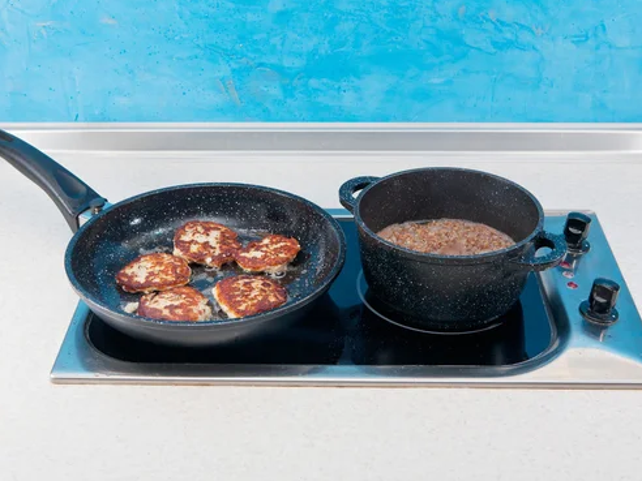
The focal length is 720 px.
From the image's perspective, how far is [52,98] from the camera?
139cm

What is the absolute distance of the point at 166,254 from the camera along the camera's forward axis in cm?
103

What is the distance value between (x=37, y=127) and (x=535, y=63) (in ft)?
3.14

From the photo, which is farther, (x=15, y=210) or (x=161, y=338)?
(x=15, y=210)

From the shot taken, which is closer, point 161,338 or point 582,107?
point 161,338

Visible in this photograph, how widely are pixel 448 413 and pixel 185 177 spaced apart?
748mm

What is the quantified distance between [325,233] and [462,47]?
502mm

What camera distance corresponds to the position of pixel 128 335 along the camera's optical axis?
0.89 m

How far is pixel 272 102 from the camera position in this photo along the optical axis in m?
1.39

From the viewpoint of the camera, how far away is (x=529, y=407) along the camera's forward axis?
0.81m

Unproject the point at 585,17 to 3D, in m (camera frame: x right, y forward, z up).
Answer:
(0.47, 1.29, 0.40)

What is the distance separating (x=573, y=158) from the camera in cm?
140

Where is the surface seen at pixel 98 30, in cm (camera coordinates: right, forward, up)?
(-41, 132, 38)

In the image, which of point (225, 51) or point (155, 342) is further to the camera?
point (225, 51)

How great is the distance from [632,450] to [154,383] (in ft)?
1.73

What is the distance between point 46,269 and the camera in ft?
3.51

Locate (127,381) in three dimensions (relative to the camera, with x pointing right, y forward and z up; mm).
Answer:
(-225, 838, -163)

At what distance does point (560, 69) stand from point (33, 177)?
94cm

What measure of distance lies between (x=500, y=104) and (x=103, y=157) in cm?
78

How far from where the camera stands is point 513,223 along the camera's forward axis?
1.00 m

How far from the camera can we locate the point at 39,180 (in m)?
1.07
